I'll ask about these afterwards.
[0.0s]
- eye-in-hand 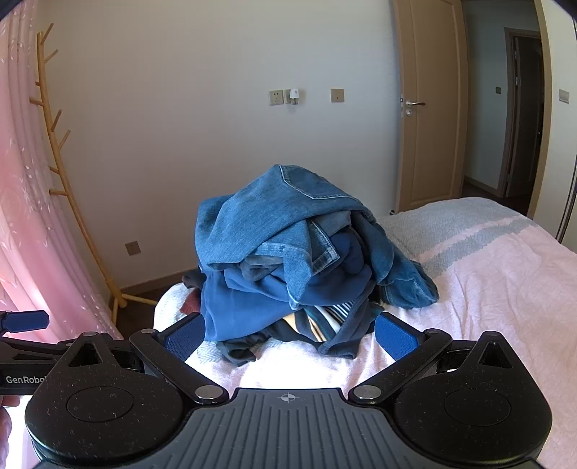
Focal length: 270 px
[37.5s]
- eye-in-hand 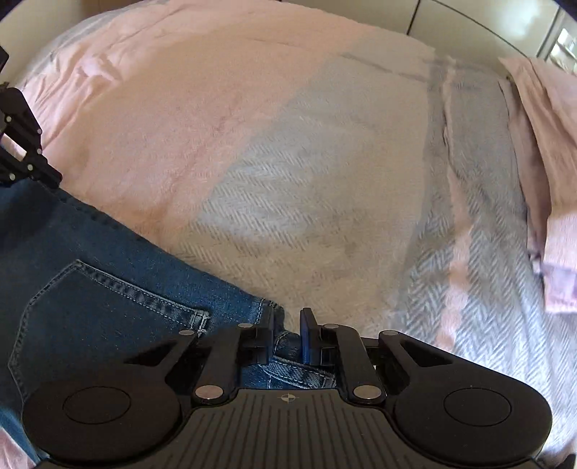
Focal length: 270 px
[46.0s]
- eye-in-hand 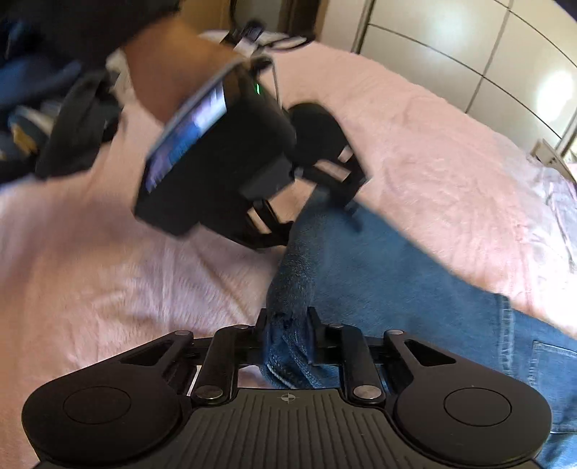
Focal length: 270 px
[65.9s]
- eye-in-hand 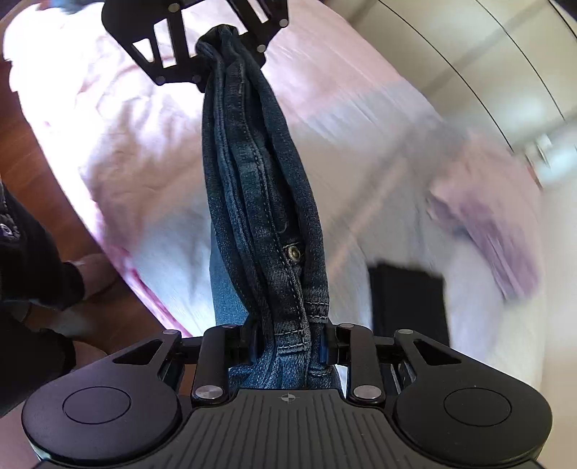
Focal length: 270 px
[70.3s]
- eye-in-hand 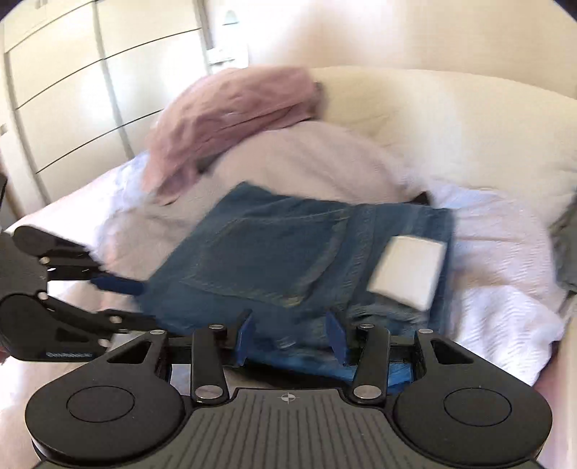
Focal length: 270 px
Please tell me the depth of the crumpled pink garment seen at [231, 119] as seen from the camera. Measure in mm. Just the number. 572
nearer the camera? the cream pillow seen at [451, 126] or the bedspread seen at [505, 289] bedspread
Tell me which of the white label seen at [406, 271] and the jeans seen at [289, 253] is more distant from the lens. jeans
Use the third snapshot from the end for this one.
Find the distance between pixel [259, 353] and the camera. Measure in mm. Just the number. 93
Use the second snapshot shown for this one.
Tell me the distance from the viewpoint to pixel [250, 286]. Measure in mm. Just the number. 214
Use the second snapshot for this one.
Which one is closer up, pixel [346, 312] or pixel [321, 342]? pixel [321, 342]
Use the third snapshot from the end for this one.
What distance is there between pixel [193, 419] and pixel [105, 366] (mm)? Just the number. 32
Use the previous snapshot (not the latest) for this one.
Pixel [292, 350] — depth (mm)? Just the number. 107
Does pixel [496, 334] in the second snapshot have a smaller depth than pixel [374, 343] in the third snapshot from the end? no
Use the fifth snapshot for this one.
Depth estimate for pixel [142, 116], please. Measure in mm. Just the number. 1799
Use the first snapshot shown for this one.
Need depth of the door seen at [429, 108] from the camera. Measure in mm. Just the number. 1463
